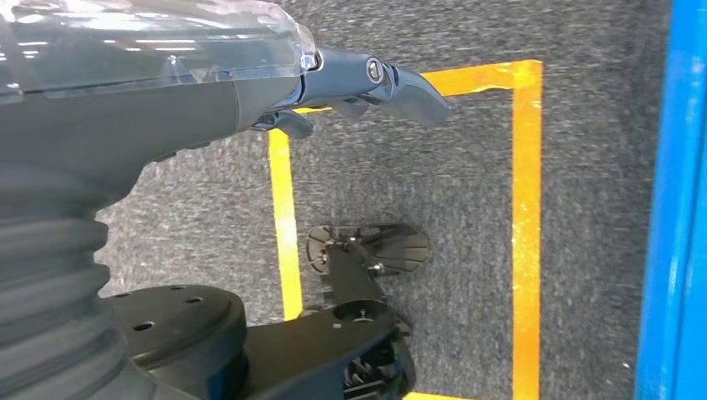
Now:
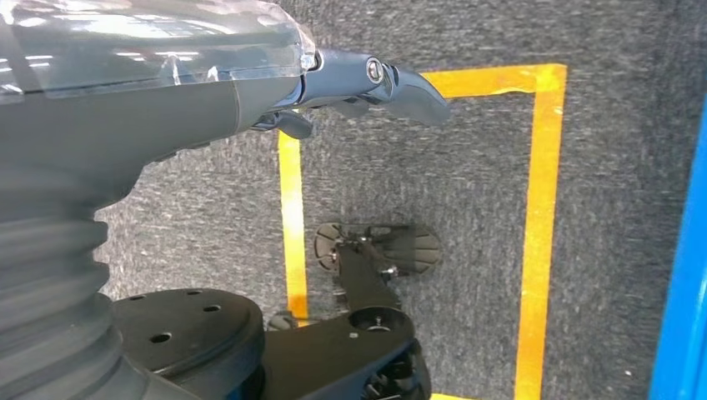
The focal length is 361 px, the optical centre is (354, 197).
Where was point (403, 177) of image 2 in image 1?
[391, 178]
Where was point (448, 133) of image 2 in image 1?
[432, 132]
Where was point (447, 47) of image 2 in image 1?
[425, 49]
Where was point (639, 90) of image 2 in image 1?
[614, 81]
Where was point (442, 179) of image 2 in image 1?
[428, 177]
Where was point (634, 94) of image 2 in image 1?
[609, 85]
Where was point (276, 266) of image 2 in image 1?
[271, 271]
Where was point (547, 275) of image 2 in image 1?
[537, 268]
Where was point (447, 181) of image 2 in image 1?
[433, 179]
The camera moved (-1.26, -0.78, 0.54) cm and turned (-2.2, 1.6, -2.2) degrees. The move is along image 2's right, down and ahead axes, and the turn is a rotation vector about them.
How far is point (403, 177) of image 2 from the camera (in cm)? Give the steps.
Same point in image 1: (391, 178)
Lens distortion: small
Without the rotation = (391, 178) rotated by (2.2, -1.6, 2.2) degrees = (382, 165)
Parallax in x = 382 - 403 = -21 px
Pixels from centre = 382 - 354 = 28 px
Depth = (focal length · move right - pixels from centre · move ahead) / parallax = (361 · (-1.26) - 28 · 0.54) / (-21) = (-454.86 - 15.12) / (-21) = -469.98 / (-21) = 22.4 cm
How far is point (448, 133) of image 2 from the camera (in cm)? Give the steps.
Same point in image 1: (432, 132)
Lens distortion: small
Without the rotation = (432, 132) rotated by (2.2, -1.6, 2.2) degrees = (425, 121)
Parallax in x = 425 - 448 = -23 px
Pixels from centre = 425 - 354 = 71 px
Depth = (focal length · move right - pixels from centre · move ahead) / parallax = (361 · (-1.26) - 71 · 0.54) / (-23) = (-454.86 - 38.34) / (-23) = -493.2 / (-23) = 21.4 cm
